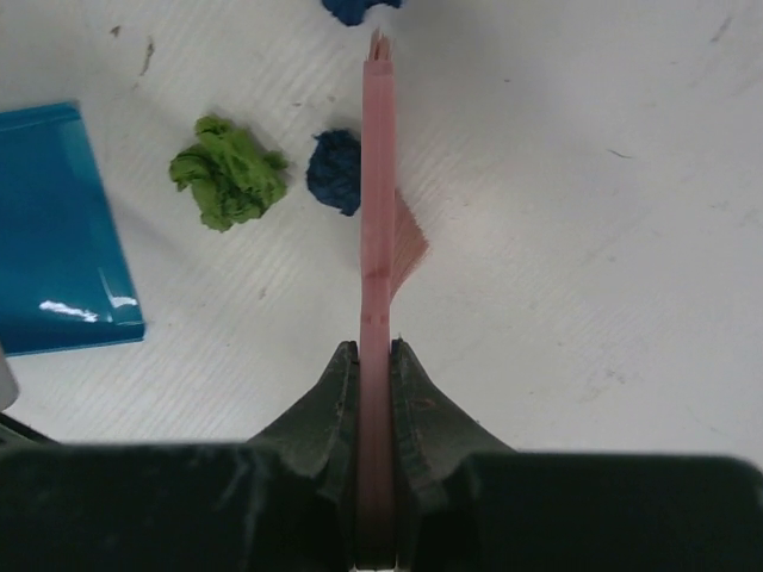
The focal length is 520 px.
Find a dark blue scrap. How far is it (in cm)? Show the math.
Location: (336, 161)
Edges: (333, 130), (333, 206)
Apparent size = 206 - 130 = 76 px
Real size ≈ 3.5 cm
Depth = focal length * real size / apparent size = 520 * 3.5 / 76 = 23.9 cm
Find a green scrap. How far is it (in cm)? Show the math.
Location: (230, 173)
Edges: (186, 150), (269, 206)
Apparent size = sqrt((269 - 186)^2 + (206 - 150)^2) = 100 px
Real size ≈ 4.7 cm
Depth = focal length * real size / apparent size = 520 * 4.7 / 100 = 24.4 cm
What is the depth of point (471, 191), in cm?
26.3
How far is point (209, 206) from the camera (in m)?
0.247
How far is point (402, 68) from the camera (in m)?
0.239
